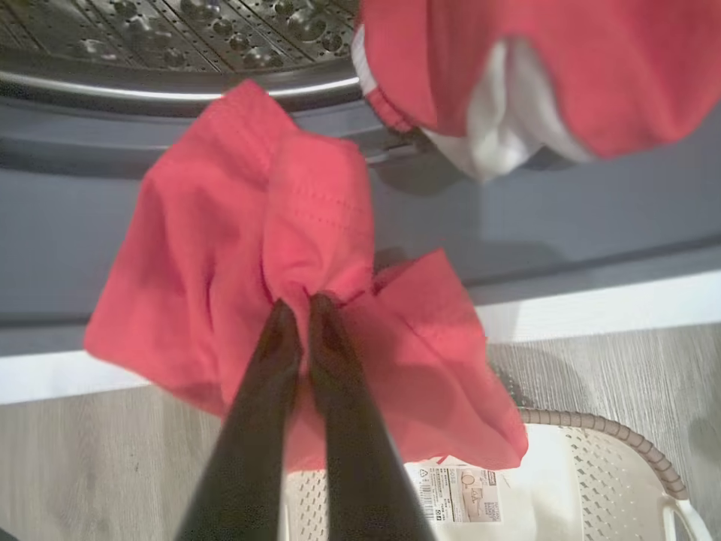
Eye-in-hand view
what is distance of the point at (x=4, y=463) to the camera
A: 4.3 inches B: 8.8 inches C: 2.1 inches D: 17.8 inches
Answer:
D: 17.8 inches
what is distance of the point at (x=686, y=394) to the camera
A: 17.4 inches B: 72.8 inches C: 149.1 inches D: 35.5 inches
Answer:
A: 17.4 inches
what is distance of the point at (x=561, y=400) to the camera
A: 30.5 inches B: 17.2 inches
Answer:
B: 17.2 inches
